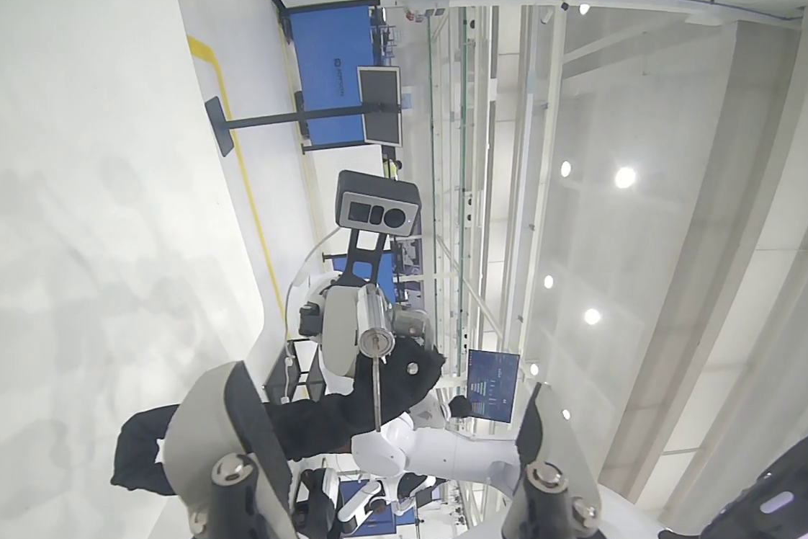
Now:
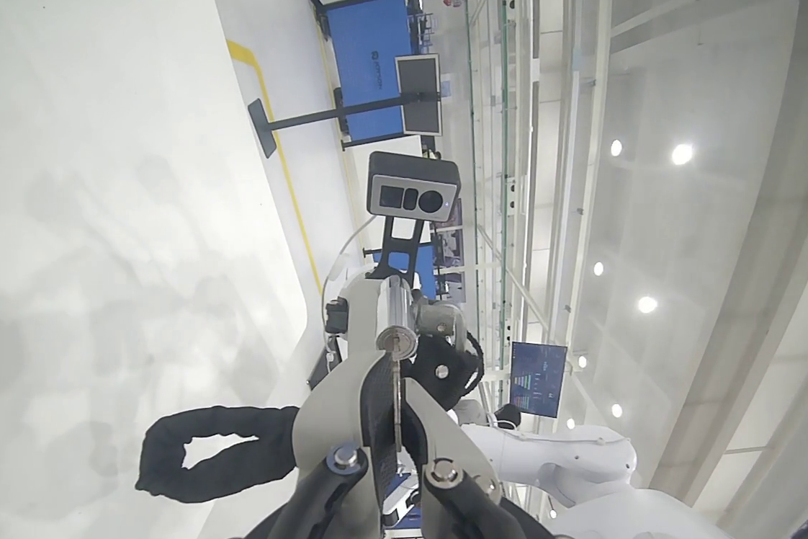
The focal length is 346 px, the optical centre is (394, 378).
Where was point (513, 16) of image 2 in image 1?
[472, 35]
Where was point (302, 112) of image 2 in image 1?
[262, 112]
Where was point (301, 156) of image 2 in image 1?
[260, 156]
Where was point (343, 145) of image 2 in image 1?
[303, 149]
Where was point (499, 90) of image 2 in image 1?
[458, 106]
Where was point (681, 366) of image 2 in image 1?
[622, 373]
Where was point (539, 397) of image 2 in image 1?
[493, 403]
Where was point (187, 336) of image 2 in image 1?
[145, 337]
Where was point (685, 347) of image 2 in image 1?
[625, 356]
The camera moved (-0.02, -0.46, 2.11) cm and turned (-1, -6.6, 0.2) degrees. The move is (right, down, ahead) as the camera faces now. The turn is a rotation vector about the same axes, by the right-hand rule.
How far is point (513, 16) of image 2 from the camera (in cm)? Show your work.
Same point in image 1: (472, 35)
Lens distortion: too large to triangulate
Depth by eye: about 367.5 cm
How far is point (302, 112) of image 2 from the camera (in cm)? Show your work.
Same point in image 1: (262, 112)
Lens distortion: too large to triangulate
Depth by eye: about 298.5 cm
